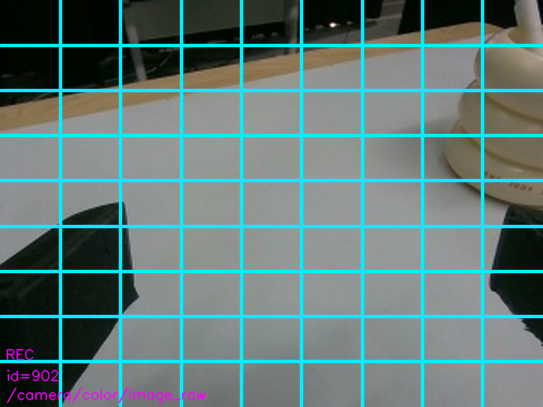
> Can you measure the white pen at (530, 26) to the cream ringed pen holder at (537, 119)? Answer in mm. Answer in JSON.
{"value_mm": 64}
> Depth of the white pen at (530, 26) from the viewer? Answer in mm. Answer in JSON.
{"value_mm": 231}
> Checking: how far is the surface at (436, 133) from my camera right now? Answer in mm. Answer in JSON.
{"value_mm": 334}
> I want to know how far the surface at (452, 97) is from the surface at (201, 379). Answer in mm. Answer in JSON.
{"value_mm": 369}
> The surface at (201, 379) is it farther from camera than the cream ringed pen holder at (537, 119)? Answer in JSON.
{"value": false}
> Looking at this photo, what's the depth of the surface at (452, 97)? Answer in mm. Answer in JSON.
{"value_mm": 388}
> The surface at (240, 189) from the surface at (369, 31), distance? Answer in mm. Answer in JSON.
{"value_mm": 2494}
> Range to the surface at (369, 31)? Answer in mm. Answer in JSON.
{"value_mm": 2399}
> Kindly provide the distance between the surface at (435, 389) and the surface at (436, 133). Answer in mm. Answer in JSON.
{"value_mm": 236}
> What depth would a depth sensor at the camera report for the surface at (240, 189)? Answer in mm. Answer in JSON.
{"value_mm": 272}
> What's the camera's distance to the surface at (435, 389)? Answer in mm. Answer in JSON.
{"value_mm": 168}
